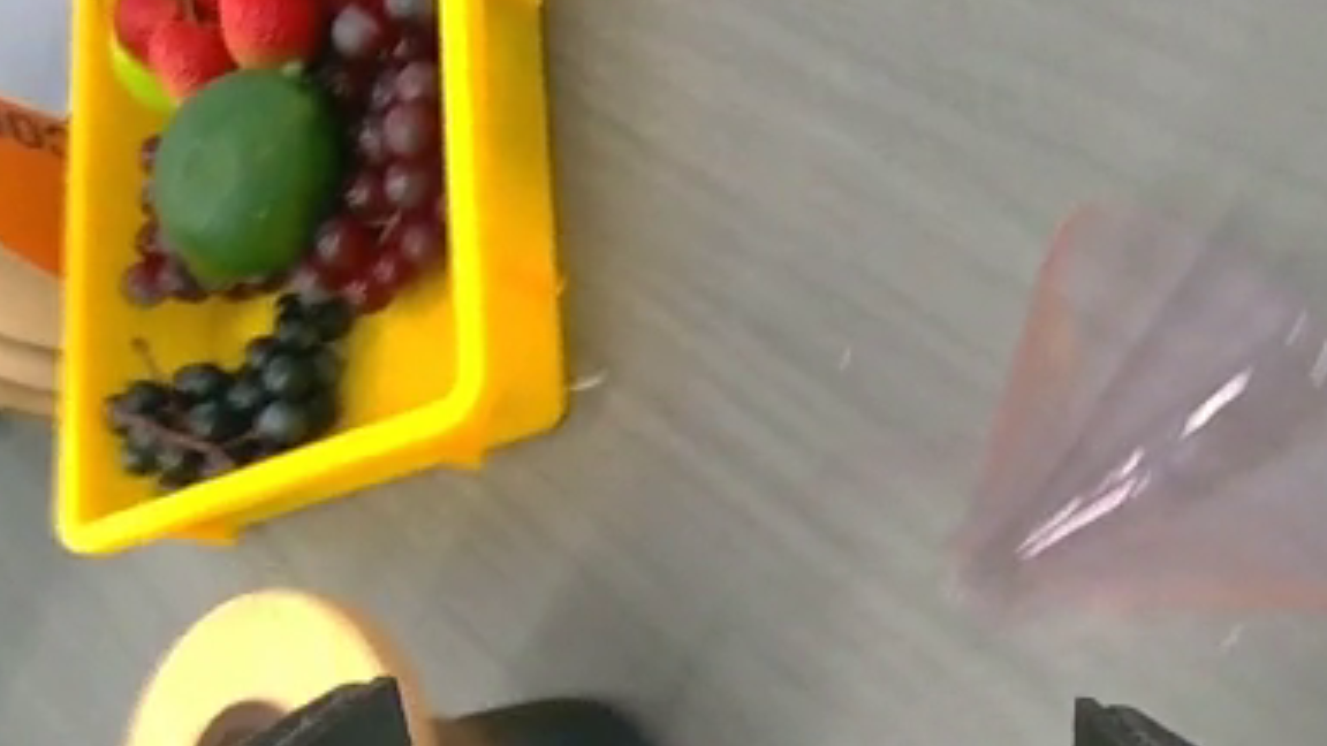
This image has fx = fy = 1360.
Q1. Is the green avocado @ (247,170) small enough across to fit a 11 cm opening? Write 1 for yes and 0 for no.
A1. 1

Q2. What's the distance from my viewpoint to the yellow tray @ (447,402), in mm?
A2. About 456 mm

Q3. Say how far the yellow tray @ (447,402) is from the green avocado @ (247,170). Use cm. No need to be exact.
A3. About 13 cm

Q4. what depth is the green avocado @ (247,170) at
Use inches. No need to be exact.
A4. About 20 in

